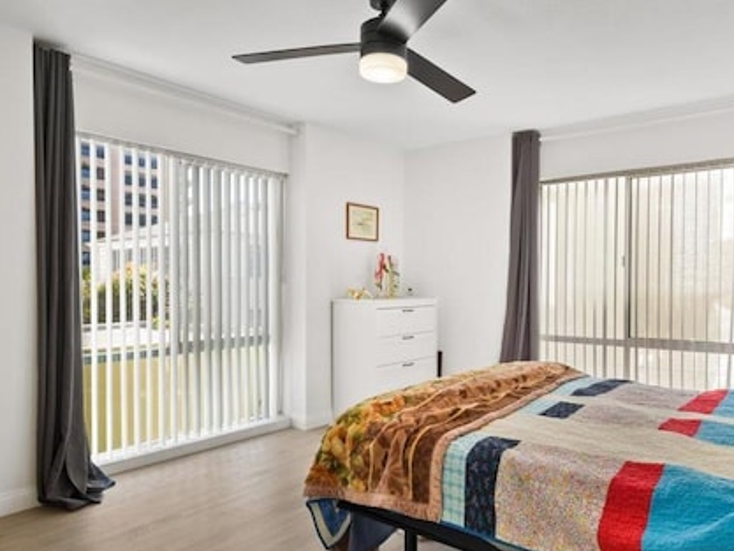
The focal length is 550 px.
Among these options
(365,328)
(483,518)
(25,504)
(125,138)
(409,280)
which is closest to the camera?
(483,518)

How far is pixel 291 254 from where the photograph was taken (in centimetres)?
480

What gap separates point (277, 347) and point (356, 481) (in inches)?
110

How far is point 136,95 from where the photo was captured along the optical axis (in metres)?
3.91

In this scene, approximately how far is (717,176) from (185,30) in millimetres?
3697

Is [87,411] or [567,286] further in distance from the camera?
[567,286]

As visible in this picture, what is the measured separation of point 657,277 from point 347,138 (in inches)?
115

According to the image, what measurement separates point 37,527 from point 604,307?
160 inches

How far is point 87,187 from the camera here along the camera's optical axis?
3.72 metres

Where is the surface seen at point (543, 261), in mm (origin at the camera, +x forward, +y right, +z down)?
(4762, 1595, -125)

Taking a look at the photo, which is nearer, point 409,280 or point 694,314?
point 694,314

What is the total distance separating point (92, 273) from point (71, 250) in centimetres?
32

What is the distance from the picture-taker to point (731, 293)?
375 cm

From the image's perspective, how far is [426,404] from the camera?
7.48 ft

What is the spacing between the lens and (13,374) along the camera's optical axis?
3.26m

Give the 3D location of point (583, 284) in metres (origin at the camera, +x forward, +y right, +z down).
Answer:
(4.53, 1.88, 0.08)

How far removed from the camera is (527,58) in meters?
3.22

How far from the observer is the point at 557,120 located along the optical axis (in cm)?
442

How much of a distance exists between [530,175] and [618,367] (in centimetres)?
180

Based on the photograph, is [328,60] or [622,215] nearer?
[328,60]

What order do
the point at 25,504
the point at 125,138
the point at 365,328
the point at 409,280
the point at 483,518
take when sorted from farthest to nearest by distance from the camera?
the point at 409,280 > the point at 365,328 > the point at 125,138 > the point at 25,504 > the point at 483,518

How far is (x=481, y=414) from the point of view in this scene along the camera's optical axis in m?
2.21

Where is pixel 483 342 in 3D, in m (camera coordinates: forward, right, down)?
(4.99, 1.10, 0.63)
